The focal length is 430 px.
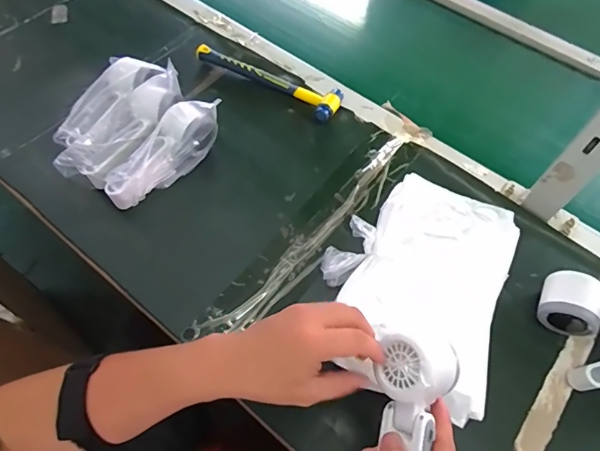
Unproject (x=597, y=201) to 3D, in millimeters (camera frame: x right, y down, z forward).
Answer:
(409, -33, 591)

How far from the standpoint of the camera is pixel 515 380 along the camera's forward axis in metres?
0.470

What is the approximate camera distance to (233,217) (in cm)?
56.8

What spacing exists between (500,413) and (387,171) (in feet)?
1.035

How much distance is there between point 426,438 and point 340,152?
390 millimetres

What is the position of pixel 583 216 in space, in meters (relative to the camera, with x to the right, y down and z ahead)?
(0.390, -0.012, 0.591)

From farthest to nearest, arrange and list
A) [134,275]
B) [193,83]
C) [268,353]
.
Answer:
1. [193,83]
2. [134,275]
3. [268,353]

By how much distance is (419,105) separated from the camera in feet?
2.235

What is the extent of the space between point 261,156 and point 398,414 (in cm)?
38.8

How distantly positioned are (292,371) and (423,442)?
0.408 ft

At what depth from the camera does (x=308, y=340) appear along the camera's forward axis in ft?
1.076

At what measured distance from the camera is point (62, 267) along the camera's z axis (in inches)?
52.08

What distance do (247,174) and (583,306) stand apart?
0.432 metres

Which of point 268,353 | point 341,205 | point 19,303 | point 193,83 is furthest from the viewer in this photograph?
point 19,303

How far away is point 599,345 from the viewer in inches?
19.35

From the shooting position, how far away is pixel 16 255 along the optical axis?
1325 millimetres

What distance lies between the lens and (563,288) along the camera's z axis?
1.558 feet

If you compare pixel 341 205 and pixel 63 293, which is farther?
pixel 63 293

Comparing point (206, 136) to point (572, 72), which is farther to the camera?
point (572, 72)

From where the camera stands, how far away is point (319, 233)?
54.9 centimetres

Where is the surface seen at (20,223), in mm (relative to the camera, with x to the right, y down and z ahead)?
(-876, -6, 1359)

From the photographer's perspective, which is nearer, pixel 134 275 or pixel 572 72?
pixel 134 275

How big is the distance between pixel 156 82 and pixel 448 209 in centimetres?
41.6
